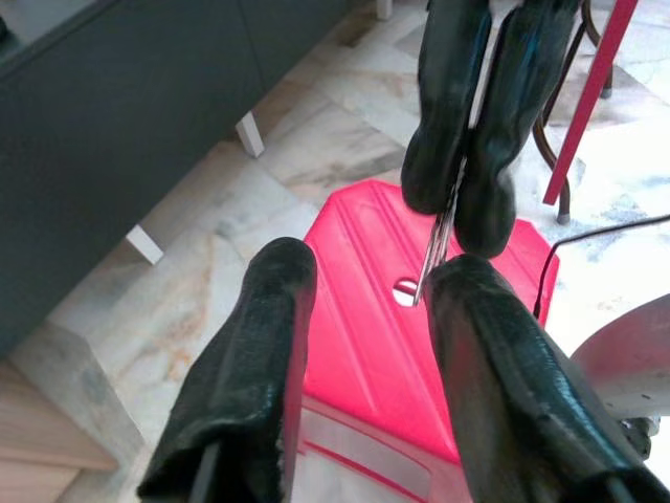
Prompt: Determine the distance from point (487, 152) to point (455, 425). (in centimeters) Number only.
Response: 7.0

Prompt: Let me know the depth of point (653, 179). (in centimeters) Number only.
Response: 98.8

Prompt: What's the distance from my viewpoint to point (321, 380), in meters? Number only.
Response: 0.391

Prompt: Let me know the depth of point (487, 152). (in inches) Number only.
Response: 4.5

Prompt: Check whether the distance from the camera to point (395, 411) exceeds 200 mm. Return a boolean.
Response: true

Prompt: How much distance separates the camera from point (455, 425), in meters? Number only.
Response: 0.085

